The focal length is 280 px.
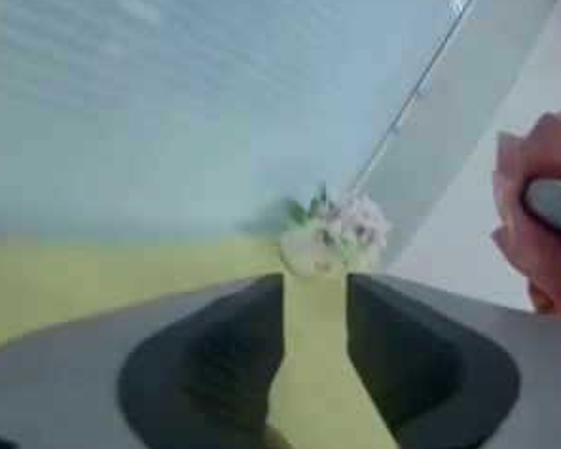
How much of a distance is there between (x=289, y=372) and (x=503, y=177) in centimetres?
35.2

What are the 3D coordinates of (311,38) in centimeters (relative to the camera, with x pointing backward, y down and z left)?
(-35.5, -26.9, -4.2)

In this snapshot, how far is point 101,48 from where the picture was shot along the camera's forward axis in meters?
0.24

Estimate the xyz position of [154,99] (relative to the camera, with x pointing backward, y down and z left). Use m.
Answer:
(-0.312, -0.143, 0.157)

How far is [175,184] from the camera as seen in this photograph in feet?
1.36

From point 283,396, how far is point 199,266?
224 millimetres

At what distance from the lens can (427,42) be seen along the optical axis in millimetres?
490

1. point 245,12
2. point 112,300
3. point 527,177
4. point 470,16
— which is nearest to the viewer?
point 527,177

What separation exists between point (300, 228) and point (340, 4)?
38.2 cm

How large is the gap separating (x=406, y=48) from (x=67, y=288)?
2.260 feet

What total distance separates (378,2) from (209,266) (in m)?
0.52

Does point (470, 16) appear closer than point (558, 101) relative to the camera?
Yes

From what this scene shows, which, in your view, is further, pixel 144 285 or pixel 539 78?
pixel 539 78

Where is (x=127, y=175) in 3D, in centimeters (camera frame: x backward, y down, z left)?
(-36.2, -5.7, 20.5)

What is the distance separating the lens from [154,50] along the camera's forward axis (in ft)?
0.88

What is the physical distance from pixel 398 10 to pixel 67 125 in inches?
21.65

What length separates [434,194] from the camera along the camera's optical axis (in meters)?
1.27

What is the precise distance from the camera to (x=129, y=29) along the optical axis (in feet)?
0.78

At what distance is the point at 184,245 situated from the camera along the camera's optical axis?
0.48m

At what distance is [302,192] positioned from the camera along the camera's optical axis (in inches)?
23.67

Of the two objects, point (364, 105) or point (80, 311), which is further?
point (364, 105)

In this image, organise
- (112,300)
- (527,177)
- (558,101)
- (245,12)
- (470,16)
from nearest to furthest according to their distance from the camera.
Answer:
(527,177) → (245,12) → (112,300) → (470,16) → (558,101)

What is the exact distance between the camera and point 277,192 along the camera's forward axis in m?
0.56
